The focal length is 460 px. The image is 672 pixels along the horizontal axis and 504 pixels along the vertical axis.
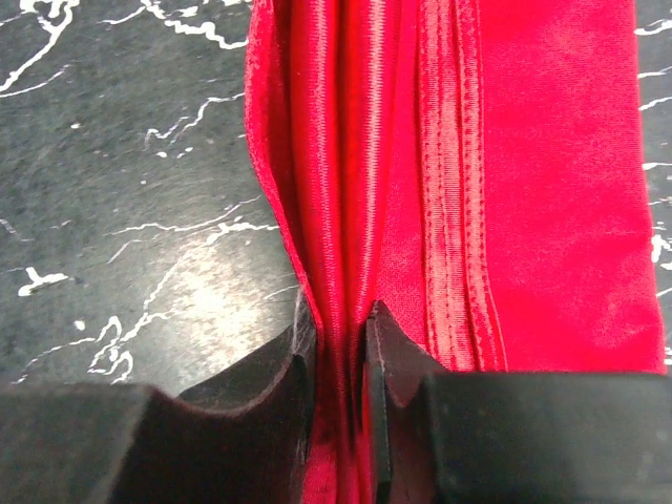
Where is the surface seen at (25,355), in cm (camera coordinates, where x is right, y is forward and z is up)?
(-10.8, 16.4, -3.6)

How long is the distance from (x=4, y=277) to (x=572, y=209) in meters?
0.199

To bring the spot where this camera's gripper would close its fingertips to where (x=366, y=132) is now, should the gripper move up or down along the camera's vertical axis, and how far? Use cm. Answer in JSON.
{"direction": "up", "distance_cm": 4.8}

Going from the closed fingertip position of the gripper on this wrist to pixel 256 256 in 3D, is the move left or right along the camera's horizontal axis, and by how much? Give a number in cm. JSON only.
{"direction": "left", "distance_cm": 3.0}

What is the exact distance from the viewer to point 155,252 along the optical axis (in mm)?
162

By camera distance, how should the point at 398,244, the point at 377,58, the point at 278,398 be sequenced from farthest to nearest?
the point at 398,244, the point at 377,58, the point at 278,398

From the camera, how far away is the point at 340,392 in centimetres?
11.4

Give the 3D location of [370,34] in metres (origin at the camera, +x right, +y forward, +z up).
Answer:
(0.008, 0.107, 0.051)

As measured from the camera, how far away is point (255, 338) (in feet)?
0.542

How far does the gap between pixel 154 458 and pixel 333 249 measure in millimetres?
78

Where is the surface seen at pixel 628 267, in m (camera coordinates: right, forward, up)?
(0.107, 0.158, -0.006)

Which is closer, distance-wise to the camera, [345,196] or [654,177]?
[345,196]

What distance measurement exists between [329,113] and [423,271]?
6.9 centimetres

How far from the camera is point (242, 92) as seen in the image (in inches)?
6.24

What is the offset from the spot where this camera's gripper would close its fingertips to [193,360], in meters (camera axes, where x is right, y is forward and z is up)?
(-0.053, 0.016, -0.020)

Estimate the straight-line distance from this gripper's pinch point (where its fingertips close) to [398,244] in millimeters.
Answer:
29

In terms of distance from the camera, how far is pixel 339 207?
113mm

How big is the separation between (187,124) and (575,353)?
15.9 cm

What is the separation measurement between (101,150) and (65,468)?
15.0 cm

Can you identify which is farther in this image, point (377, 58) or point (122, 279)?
point (122, 279)

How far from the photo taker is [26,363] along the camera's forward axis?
0.164 m

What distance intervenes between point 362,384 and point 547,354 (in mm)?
83

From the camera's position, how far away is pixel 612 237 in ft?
0.516

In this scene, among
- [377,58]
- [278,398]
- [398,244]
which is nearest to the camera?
[278,398]

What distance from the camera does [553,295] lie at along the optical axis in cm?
15.8

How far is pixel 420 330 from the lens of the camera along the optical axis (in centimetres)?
15.7

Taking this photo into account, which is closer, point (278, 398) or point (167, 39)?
point (278, 398)
